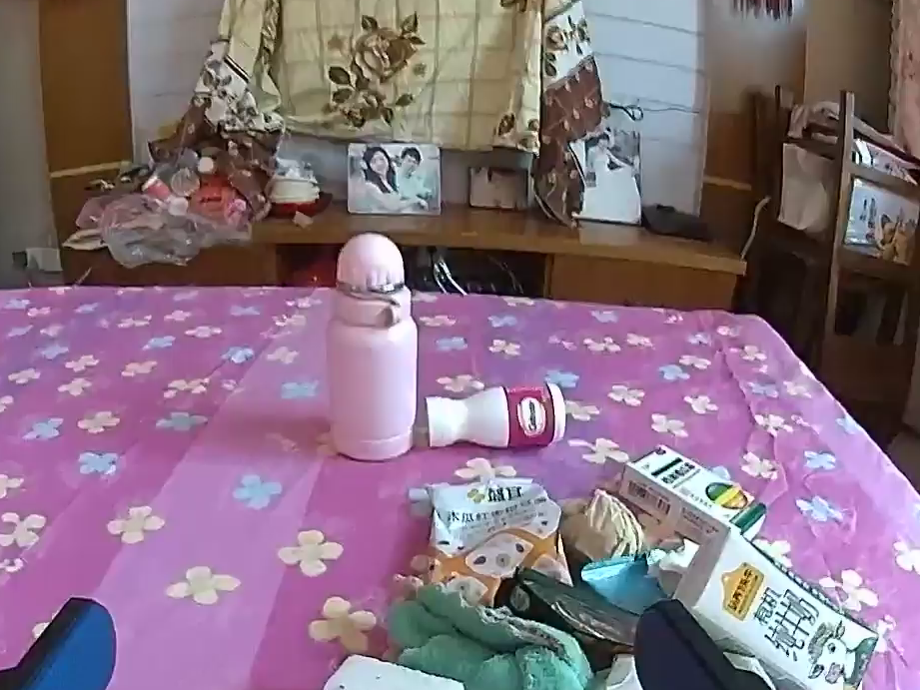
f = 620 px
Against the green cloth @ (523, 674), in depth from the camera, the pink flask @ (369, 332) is farther.
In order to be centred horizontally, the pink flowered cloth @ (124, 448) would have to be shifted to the right.
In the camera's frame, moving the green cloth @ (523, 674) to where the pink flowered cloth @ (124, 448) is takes 11 inches left, 4 inches up and 10 inches forward.
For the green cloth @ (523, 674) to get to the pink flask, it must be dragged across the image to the left.
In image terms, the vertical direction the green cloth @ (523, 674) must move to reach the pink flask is up.
